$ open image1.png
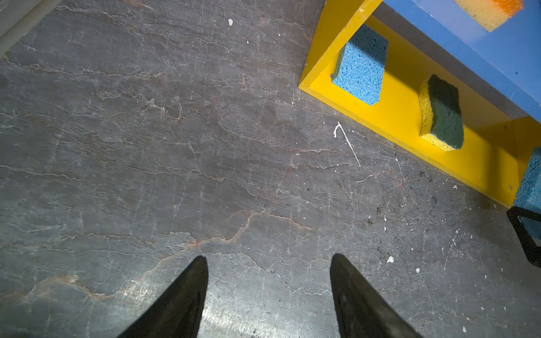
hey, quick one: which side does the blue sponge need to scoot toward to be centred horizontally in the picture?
left
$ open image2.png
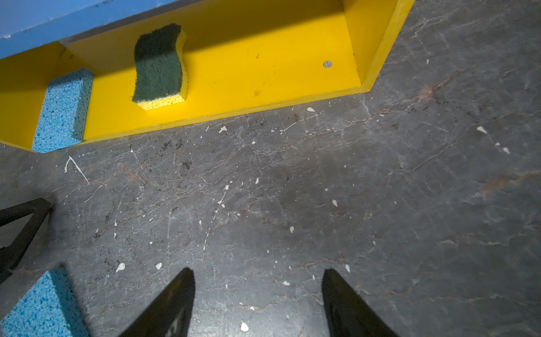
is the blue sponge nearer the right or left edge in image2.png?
left
